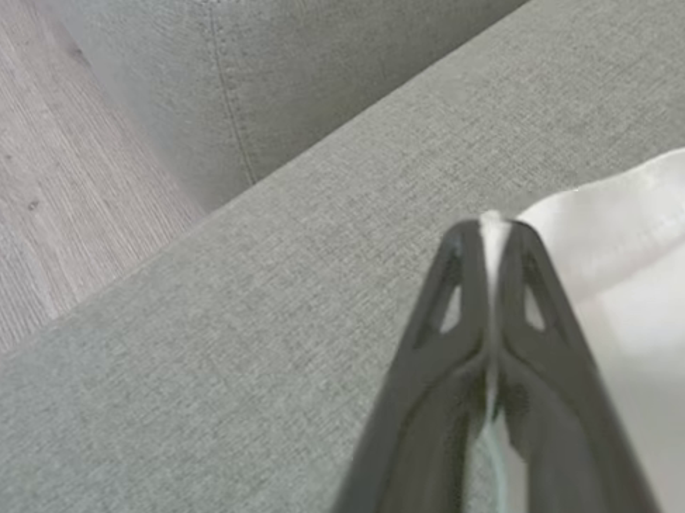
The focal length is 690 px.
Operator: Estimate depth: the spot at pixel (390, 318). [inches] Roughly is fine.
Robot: 8 in.
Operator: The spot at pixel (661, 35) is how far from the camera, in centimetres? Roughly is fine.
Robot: 22 cm.
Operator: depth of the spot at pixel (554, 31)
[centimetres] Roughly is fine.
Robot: 24 cm.
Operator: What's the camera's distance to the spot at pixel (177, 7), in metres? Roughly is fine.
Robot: 0.34 m.
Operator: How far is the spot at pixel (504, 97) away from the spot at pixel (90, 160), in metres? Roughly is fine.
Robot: 0.59 m.
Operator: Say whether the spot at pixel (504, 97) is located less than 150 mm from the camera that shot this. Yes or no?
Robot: No.
